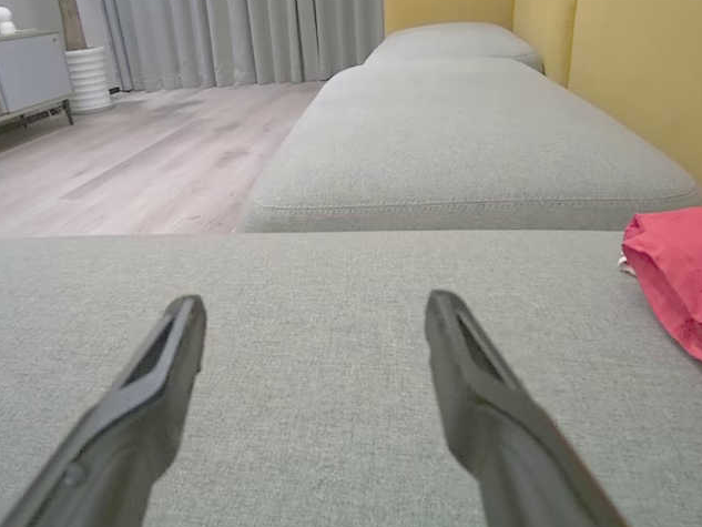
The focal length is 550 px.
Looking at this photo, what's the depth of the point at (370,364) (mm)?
About 280 mm from the camera.
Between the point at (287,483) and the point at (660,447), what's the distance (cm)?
About 15.2 cm apart.
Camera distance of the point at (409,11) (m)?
Estimated at 2.681 m.
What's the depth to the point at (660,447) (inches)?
9.0 in or so.
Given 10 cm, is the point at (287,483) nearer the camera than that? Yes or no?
no
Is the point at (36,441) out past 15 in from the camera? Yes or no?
no
